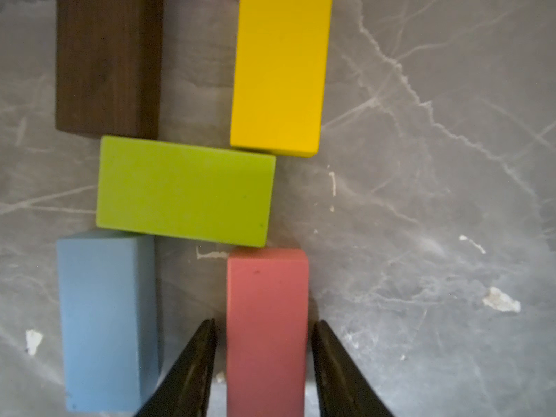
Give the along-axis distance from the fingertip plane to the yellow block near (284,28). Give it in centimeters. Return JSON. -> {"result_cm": 2.9}
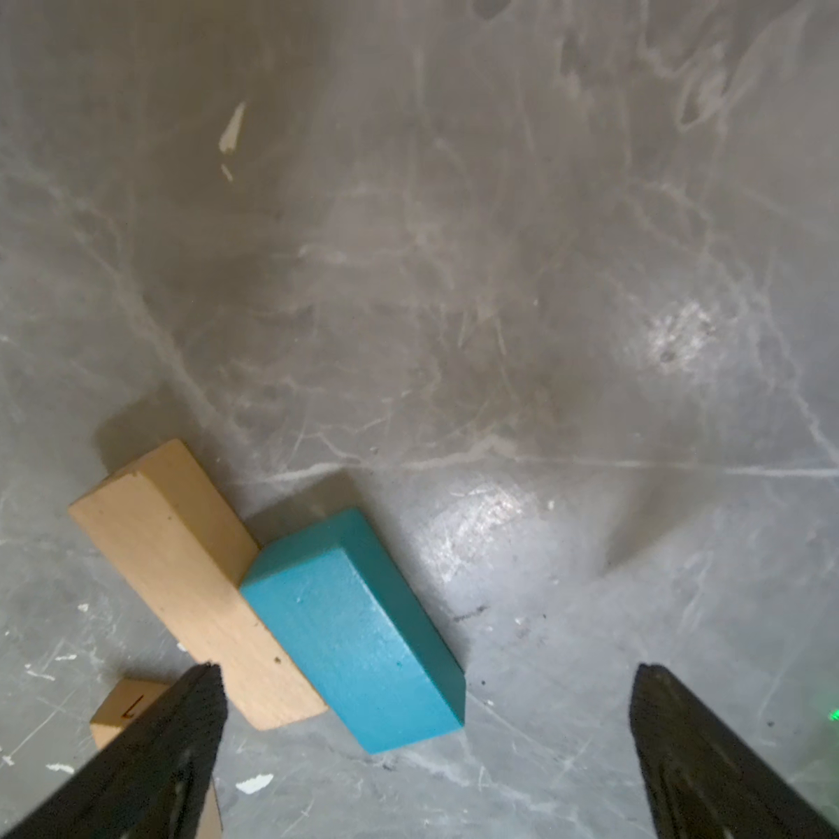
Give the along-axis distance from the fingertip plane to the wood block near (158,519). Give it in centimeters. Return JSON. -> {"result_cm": 2.3}
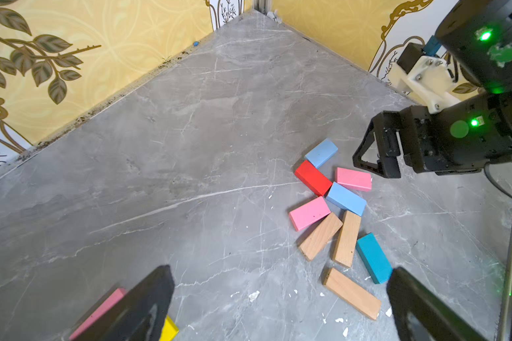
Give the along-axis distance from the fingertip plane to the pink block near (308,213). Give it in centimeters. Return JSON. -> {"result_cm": 20.4}
